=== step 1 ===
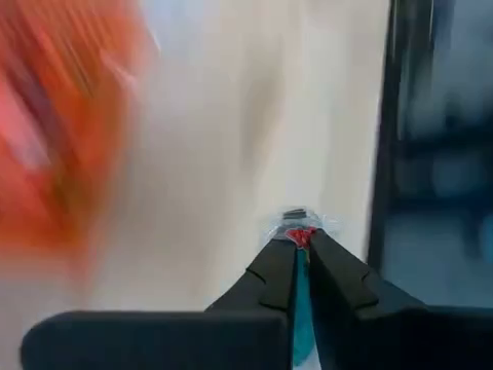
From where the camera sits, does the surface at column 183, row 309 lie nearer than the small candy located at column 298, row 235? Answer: Nope.
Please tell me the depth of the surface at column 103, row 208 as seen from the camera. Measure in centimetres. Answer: 23
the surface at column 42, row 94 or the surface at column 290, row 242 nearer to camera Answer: surface at column 290, row 242
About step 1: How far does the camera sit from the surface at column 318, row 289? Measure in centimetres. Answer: 8
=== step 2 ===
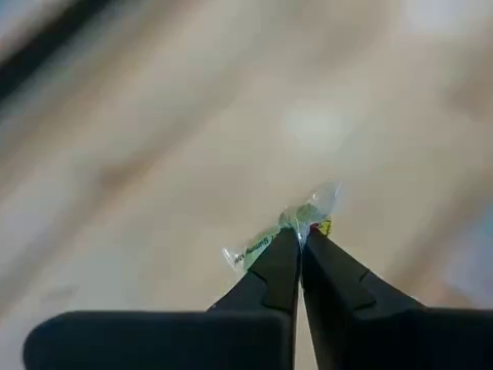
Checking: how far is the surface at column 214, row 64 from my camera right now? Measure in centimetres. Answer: 26
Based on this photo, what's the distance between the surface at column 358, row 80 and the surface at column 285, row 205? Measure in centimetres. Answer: 12
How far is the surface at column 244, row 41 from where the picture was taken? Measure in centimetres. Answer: 26
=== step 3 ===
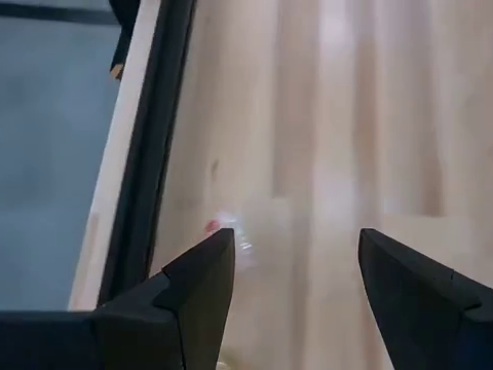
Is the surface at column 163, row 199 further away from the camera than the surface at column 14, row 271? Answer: Nope.
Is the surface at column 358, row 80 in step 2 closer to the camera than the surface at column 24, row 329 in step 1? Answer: Nope.
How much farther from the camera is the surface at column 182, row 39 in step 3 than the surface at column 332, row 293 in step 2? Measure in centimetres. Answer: 18
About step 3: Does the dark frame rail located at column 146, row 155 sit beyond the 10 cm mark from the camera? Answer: Yep.
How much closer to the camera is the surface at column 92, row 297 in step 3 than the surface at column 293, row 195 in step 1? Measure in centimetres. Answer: 8
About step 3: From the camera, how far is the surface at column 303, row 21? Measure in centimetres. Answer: 26
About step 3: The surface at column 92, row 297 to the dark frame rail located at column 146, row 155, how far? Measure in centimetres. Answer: 9
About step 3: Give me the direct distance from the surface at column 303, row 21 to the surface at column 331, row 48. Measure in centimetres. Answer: 3
